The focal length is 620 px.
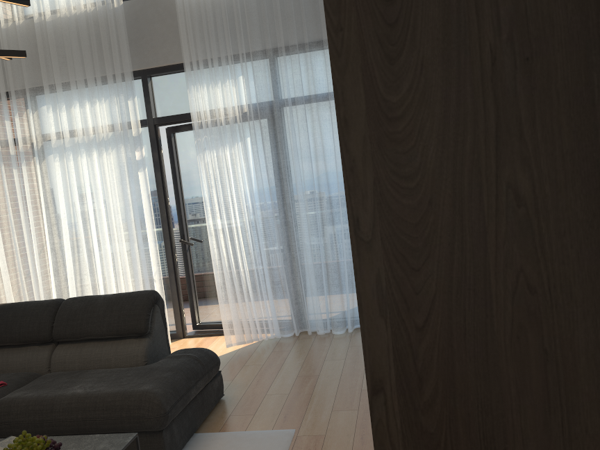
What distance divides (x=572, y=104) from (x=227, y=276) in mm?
4500

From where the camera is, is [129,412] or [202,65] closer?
[129,412]

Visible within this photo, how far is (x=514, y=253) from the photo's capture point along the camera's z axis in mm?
763

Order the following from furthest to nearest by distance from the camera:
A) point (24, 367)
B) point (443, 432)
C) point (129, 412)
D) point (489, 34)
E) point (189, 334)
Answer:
point (189, 334) → point (24, 367) → point (129, 412) → point (443, 432) → point (489, 34)

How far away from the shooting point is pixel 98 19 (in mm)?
5423

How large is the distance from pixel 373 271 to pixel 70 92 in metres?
5.30

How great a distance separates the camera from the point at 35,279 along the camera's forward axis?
5.62m

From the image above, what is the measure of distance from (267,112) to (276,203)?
774 millimetres

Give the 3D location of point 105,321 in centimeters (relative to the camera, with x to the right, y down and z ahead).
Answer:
(-121, 60, 380)

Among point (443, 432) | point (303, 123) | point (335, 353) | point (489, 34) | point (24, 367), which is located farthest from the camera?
point (303, 123)

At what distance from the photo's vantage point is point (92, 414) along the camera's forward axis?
3.04m

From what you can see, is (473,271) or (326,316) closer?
(473,271)

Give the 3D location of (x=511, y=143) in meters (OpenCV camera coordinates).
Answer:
(0.26, -0.10, 0.75)

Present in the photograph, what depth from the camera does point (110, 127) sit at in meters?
5.46

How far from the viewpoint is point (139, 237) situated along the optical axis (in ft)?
17.8

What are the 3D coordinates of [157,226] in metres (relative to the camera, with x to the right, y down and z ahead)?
(-1.34, 0.01, 5.74)

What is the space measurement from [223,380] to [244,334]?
2.32ft

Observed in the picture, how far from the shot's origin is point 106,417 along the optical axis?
3025 mm

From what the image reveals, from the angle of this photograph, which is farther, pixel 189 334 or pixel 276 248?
pixel 189 334

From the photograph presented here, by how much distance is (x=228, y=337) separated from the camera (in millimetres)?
4988

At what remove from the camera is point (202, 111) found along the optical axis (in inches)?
205

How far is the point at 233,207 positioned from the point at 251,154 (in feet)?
1.68

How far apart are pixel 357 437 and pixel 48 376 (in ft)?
5.94
